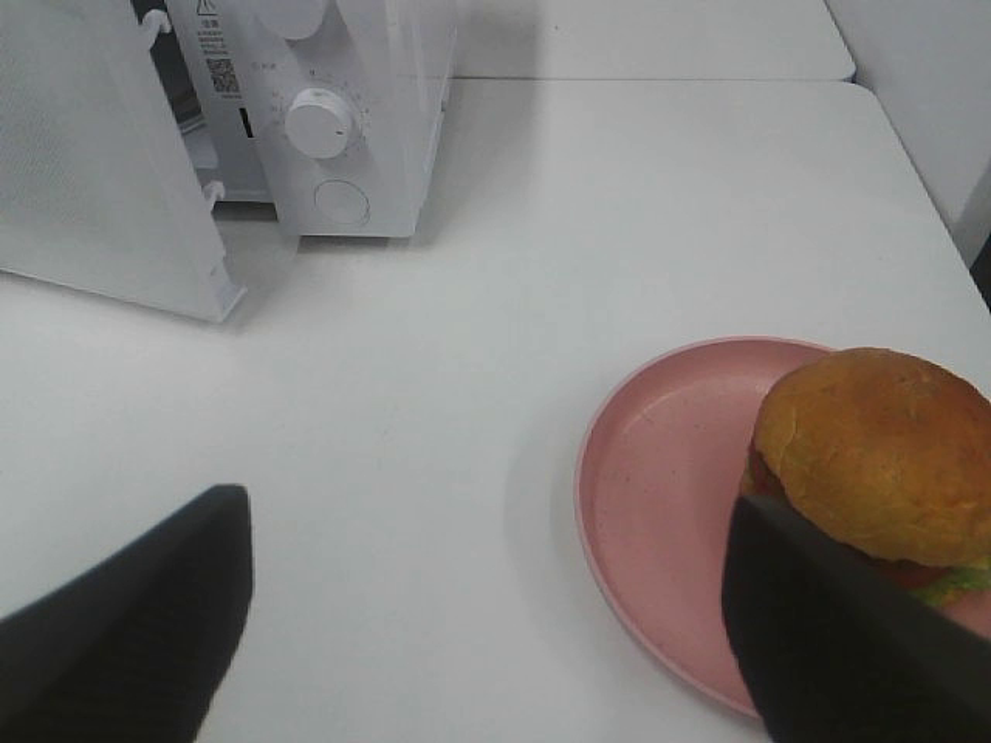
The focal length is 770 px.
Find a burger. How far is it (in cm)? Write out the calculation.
Position in the image: (877, 451)
Opposite edges: (857, 548), (961, 377)
Apparent size = √((961 - 857)² + (548 - 377)²) = 200 px
Real size ≈ 7.5 cm
Distance from the camera = focal length × real size / apparent size = 770 × 7.5 / 200 = 28.9 cm
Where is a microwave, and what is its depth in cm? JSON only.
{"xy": [335, 110], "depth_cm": 44.4}
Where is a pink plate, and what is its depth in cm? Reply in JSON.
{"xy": [665, 463], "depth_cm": 40.0}
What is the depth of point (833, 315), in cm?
48.0
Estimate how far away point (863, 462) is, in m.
0.283
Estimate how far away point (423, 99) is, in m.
0.532
